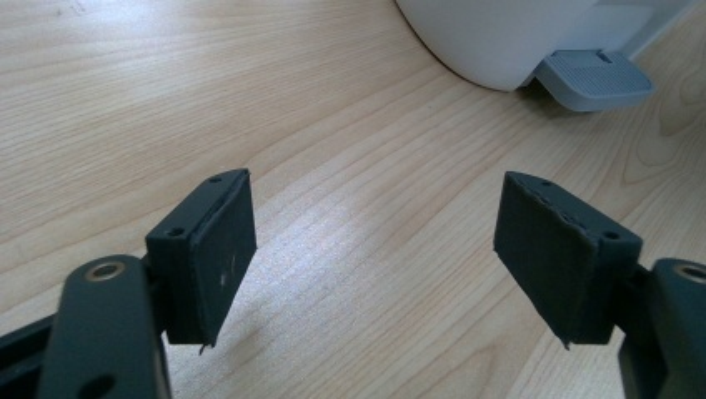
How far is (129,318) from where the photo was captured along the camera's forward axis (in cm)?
5.8

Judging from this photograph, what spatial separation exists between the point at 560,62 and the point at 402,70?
91mm

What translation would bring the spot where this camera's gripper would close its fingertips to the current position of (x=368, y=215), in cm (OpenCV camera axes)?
(-0.2, 0.0, 5.0)

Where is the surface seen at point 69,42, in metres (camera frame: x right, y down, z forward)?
(-0.143, -0.079, 0.180)

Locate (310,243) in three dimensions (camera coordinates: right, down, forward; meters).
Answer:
(-0.018, 0.018, 0.151)

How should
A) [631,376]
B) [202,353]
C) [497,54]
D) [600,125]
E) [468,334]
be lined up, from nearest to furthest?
[631,376] < [202,353] < [468,334] < [497,54] < [600,125]

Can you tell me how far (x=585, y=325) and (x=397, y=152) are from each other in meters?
0.125

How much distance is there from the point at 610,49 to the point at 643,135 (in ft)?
0.202

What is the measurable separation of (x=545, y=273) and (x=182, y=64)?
192 mm

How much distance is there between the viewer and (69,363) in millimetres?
50

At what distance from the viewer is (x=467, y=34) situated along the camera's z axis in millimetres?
212

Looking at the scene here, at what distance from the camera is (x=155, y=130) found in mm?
164

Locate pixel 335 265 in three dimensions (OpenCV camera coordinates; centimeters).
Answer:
(-0.7, 2.7, 14.8)

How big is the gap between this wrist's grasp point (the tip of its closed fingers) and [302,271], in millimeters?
48

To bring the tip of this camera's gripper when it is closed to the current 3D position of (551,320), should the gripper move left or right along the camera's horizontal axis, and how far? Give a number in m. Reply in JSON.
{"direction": "right", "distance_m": 0.037}

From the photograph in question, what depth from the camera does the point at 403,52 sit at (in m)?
0.232

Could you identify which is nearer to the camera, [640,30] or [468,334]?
[468,334]

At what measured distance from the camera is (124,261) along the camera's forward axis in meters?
0.071

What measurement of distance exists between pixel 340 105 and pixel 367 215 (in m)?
0.068

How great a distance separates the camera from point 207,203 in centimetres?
8.3

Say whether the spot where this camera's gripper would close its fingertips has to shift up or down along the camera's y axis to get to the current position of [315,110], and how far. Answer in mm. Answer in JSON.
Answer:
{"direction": "up", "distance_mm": 54}

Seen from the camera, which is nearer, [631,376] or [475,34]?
[631,376]

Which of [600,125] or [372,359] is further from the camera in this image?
[600,125]

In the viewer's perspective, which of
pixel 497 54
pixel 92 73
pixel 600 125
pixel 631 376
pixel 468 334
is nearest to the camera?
pixel 631 376

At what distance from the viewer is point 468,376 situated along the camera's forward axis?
13.5 centimetres

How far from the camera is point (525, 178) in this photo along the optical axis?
0.098 metres

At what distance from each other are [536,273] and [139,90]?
0.609ft
